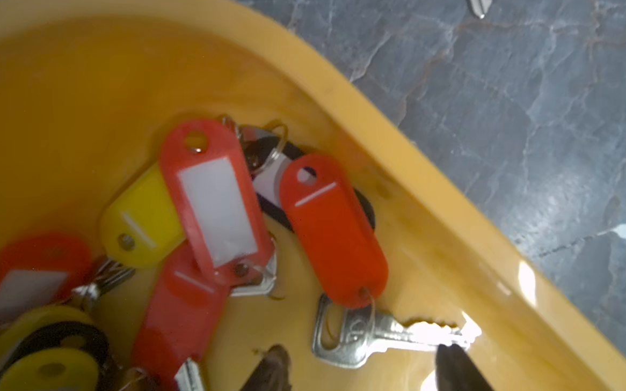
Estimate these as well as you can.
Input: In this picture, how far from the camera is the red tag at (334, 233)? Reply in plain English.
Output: Roughly 114 mm.
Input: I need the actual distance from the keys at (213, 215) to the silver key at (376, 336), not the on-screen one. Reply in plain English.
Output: About 64 mm.
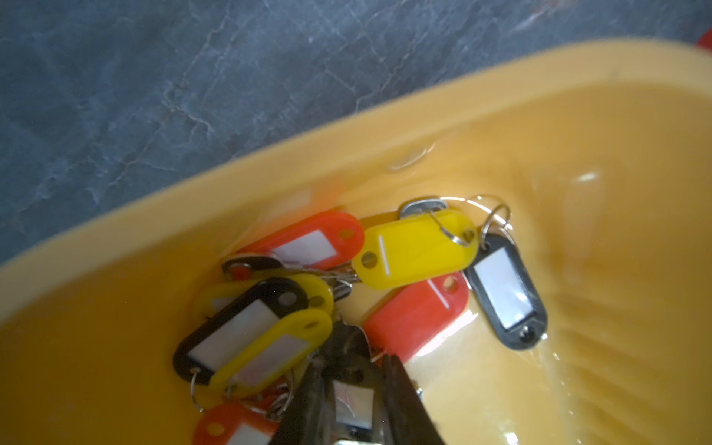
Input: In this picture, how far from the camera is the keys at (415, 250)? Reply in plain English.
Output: Roughly 92 mm.
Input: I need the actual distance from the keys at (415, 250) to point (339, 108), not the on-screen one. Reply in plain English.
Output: About 59 mm.
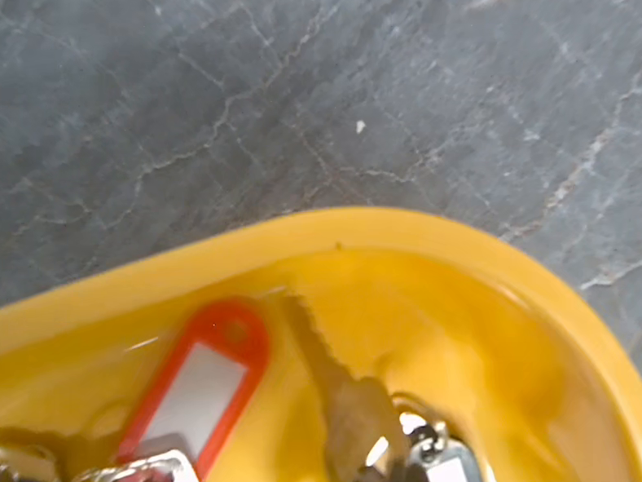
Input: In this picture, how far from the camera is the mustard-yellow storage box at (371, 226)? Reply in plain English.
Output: Roughly 78 mm.
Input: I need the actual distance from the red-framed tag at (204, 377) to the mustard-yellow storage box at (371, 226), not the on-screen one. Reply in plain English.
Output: About 78 mm.
